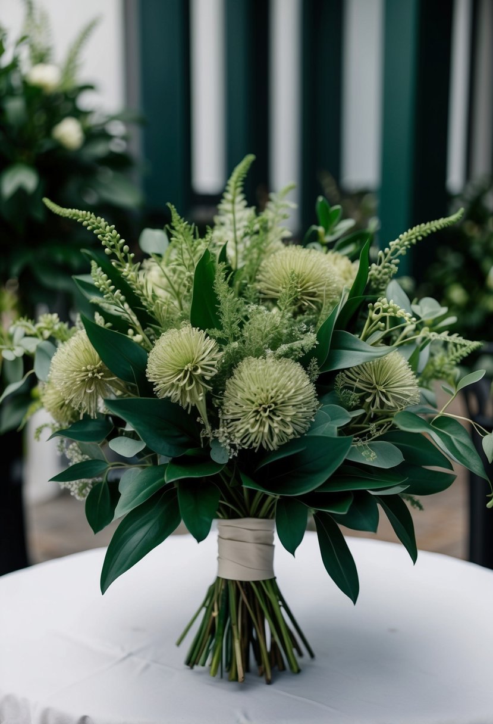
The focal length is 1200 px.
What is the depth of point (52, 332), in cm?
112.4
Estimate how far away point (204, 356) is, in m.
0.971
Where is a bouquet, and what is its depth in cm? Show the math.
Location: (249, 405)
Endpoints: (173, 210), (311, 652)
Size in pixels = sqrt((311 - 173)^2 + (652 - 210)^2) = 463 px
Real size ≈ 39.2 cm
Distance = focal length * real size / size in pixels = 1200 * 39.2 / 463 = 101.6 cm
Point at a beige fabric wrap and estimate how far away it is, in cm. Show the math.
Location: (245, 549)
Endpoints: (245, 518), (245, 580)
Size in pixels = 580 - 518 = 62 px
Real size ≈ 5.5 cm
Distance = focal length * real size / size in pixels = 1200 * 5.5 / 62 = 106.5 cm
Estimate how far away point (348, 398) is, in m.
1.000
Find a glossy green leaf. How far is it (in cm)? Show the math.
Location: (140, 533)
Endpoints: (100, 584), (176, 491)
Size in pixels = sqrt((176 - 100)^2 + (584 - 491)^2) = 120 px
Real size ≈ 9.7 cm
Distance = focal length * real size / size in pixels = 1200 * 9.7 / 120 = 97.0 cm
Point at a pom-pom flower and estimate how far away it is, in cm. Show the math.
Location: (184, 366)
Endpoints: (183, 327), (184, 407)
Size in pixels = sqrt((184 - 183)^2 + (407 - 327)^2) = 80 px
Real size ≈ 6.5 cm
Distance = focal length * real size / size in pixels = 1200 * 6.5 / 80 = 97.5 cm
